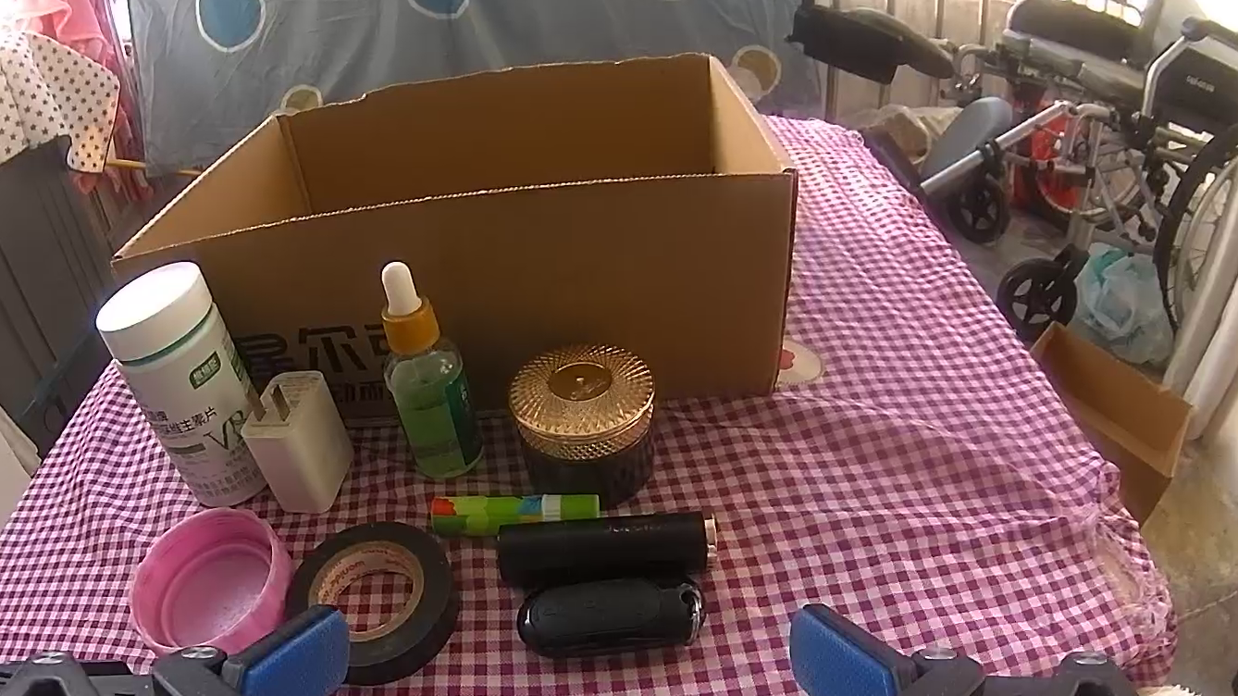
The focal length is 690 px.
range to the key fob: 22 cm
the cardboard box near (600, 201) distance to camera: 24 cm
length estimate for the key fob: 6 cm
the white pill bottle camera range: 23 cm
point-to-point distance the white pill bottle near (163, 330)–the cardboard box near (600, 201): 18 cm
